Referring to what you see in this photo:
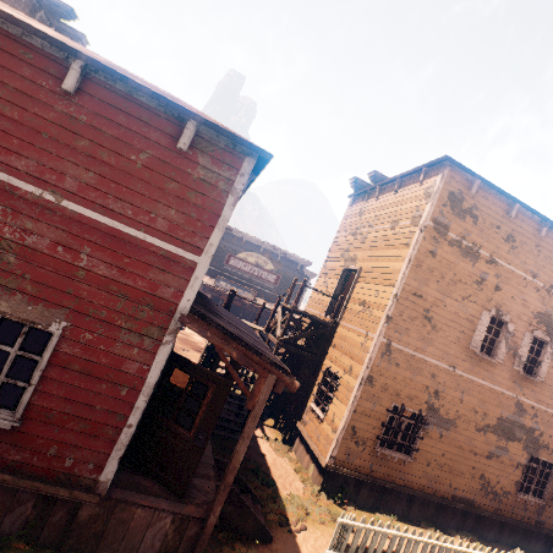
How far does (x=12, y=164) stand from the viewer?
6.17m

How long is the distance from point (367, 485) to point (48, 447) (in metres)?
9.31

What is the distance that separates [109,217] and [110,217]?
0.02 metres

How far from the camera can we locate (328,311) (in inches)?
650

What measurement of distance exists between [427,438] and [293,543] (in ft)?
18.6

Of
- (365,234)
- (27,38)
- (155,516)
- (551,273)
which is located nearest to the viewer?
(27,38)

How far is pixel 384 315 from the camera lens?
11.9 meters

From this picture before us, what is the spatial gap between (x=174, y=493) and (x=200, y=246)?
4.48 meters

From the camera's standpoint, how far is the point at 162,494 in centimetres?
721

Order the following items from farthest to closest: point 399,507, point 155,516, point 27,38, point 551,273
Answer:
point 551,273, point 399,507, point 155,516, point 27,38

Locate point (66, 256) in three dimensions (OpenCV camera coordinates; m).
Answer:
(-3.16, -0.32, 6.37)

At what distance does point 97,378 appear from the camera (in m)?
6.53

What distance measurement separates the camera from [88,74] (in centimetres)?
631

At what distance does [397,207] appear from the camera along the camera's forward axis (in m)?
14.3

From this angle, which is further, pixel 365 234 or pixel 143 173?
pixel 365 234

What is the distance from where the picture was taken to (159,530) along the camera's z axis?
680 centimetres

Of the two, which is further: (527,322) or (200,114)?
(527,322)

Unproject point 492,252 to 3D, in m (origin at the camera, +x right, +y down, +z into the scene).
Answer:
(7.36, -0.82, 12.56)

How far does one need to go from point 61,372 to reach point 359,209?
14.5 meters

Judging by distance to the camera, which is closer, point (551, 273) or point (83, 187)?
point (83, 187)

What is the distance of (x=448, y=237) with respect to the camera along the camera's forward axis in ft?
39.9

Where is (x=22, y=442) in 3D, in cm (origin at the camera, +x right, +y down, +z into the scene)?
(-375, 247, 636)

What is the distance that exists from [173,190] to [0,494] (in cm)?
530
